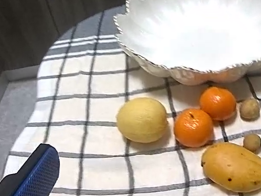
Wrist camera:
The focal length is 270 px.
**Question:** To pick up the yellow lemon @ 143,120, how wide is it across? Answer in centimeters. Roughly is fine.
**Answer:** 6

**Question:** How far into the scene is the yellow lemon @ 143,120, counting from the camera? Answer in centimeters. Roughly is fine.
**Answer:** 29

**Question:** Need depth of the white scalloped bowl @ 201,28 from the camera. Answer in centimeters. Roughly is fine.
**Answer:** 48

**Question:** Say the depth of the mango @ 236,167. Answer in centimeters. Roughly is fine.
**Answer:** 24

